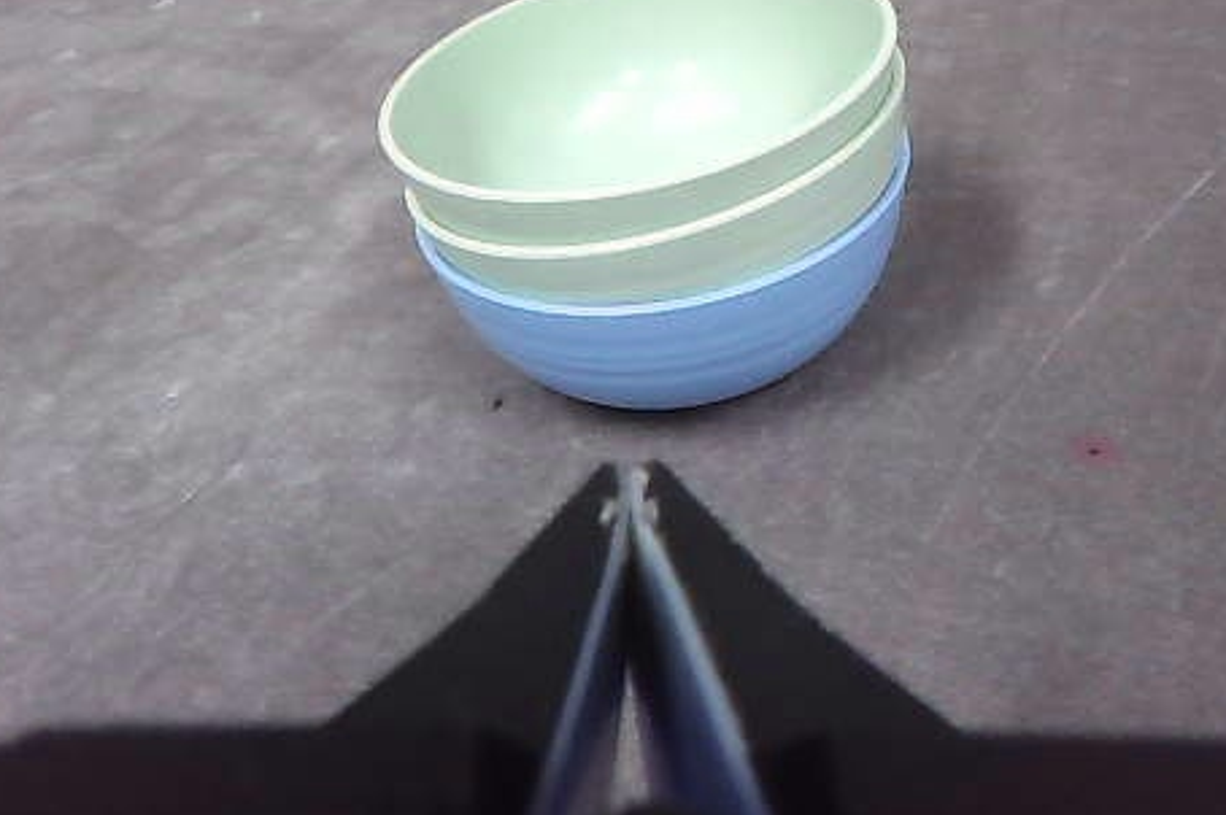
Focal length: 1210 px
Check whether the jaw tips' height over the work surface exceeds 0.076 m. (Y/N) Y
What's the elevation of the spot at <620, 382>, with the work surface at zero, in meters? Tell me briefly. It's 0.028 m up.
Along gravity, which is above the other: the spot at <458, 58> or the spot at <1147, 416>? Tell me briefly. It's the spot at <458, 58>.
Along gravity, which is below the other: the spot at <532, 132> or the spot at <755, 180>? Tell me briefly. It's the spot at <532, 132>.
